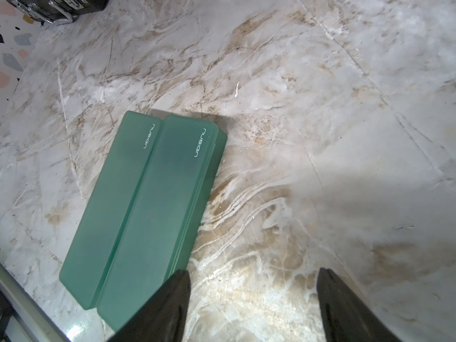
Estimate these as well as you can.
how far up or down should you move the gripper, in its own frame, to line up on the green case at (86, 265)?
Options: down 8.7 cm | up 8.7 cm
down 8.7 cm
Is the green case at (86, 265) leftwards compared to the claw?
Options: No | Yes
Yes
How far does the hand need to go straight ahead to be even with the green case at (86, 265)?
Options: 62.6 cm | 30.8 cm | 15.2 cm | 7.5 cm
7.5 cm
